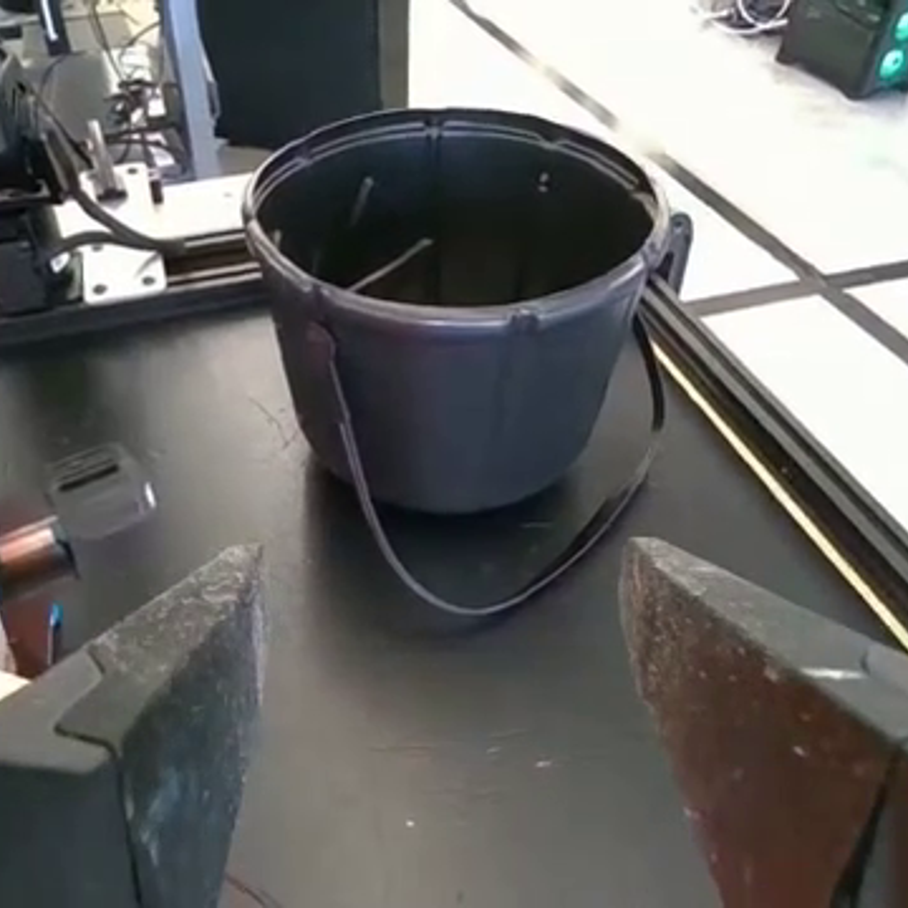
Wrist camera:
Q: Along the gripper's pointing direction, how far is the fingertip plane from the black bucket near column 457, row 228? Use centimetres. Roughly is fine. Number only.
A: 34
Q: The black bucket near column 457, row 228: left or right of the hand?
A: right
